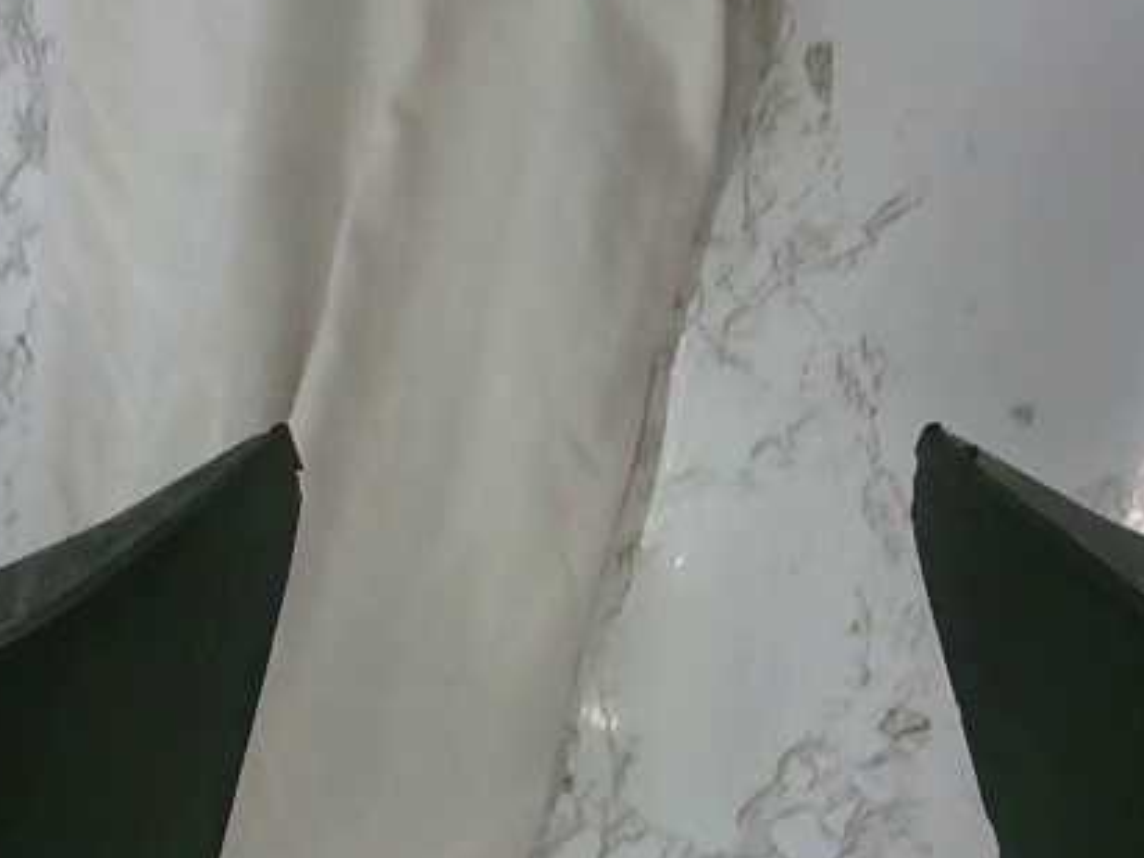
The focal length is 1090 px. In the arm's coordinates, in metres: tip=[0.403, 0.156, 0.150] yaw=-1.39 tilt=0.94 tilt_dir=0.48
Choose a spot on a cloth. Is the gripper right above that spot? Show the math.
Cloth: pixel (384, 154)
Spot straight below the gripper: (803, 401)
Gap right in the image ≈ -0.109 m
Gap up in the image ≈ 0.066 m
Image right, in the arm's axes = (cos(yaw), sin(yaw)) = (cos(-1.39), sin(-1.39)) = (0.180, -0.984)
Image up, in the arm's axes = (-sin(yaw), cos(yaw)) = (0.984, 0.180)
Move = gap right · image right + gap up · image up = -0.109 · (0.180, -0.984) + 0.066 · (0.984, 0.180) = (0.045, 0.119) m
New position = tip + move = (0.403, 0.156) + (0.045, 0.119) = (0.448, 0.275) m
Length of the move = √(0.045² + 0.119²) = 0.127 m
Lined up (within 0.02 m)? 0.127 ≥ 0.02, so no
